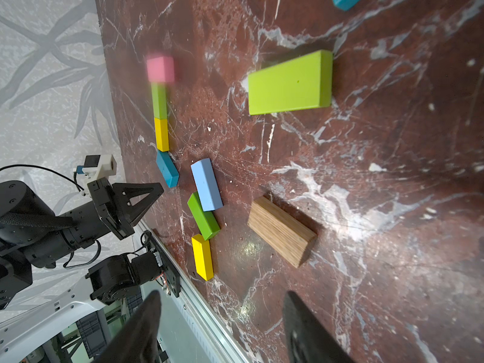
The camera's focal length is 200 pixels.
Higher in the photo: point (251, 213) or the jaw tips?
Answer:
In the photo, point (251, 213) appears higher than the jaw tips.
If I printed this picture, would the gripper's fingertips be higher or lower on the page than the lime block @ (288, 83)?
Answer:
The gripper's fingertips are lower in the picture.
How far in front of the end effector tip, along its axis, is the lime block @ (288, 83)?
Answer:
Around 9.0 centimetres to go.
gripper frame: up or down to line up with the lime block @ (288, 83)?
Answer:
It's up.
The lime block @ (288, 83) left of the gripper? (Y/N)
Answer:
N
